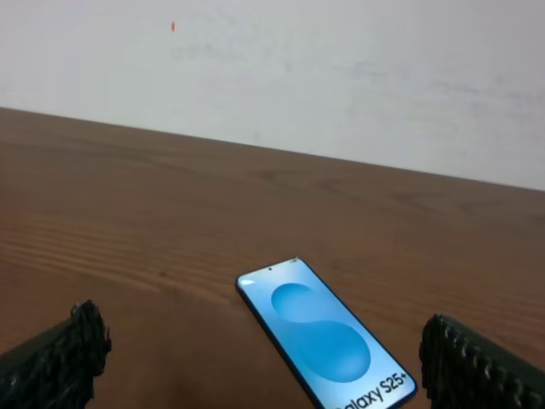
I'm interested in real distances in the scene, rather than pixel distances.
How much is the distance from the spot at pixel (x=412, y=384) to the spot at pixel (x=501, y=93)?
~47.3 cm
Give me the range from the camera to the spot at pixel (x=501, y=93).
~55.0 cm
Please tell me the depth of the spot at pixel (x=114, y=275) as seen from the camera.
~32.8 cm
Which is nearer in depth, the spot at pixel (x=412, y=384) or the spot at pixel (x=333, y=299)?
the spot at pixel (x=412, y=384)
